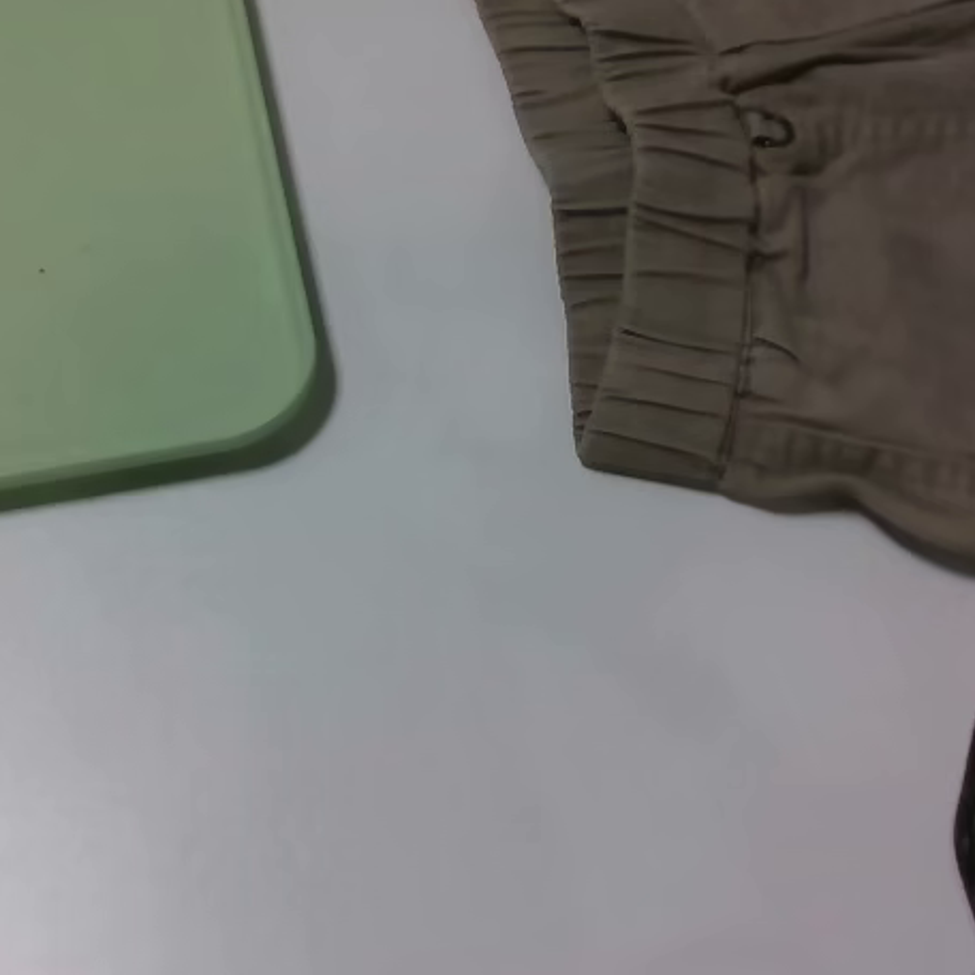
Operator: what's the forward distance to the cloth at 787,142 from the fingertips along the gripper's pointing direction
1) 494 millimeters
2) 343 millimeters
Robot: 2)
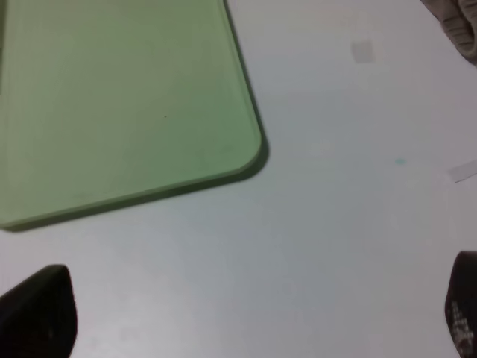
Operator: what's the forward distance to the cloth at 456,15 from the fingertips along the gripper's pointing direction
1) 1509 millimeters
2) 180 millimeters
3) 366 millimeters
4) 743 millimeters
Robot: 3)
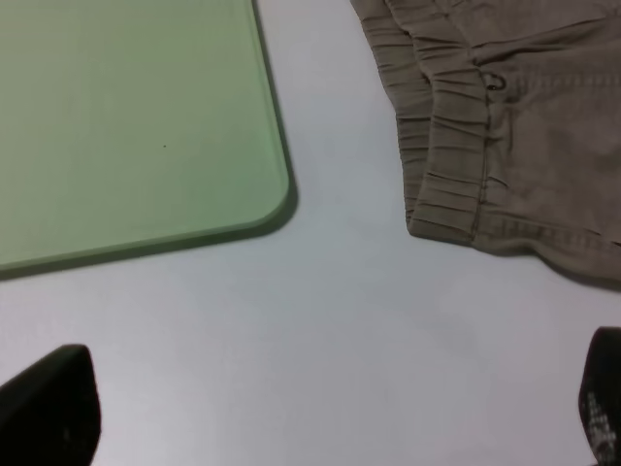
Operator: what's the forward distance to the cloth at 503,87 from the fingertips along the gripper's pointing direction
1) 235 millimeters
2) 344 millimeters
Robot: 2)
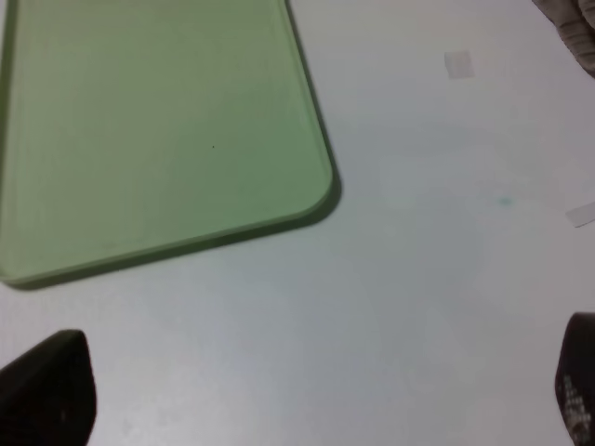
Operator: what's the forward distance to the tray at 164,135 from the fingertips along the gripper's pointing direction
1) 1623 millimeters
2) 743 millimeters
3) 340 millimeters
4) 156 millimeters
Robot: 3)
